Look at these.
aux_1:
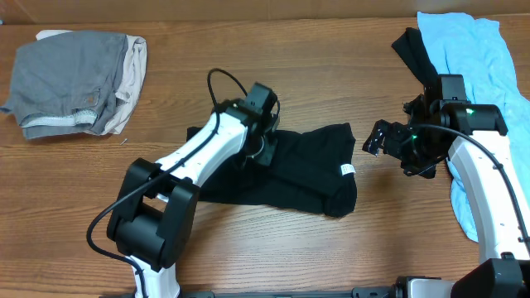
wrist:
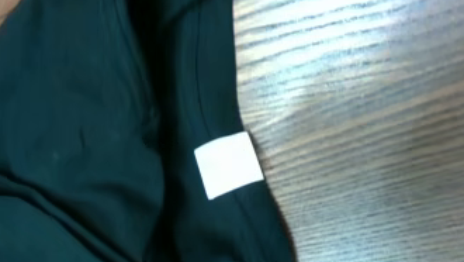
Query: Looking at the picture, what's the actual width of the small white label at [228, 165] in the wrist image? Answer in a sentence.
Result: Side to side, the width of the small white label at [228, 165] in the wrist image is about 30 mm.
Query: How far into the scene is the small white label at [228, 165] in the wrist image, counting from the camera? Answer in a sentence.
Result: The small white label at [228, 165] in the wrist image appears at a camera distance of 232 mm.
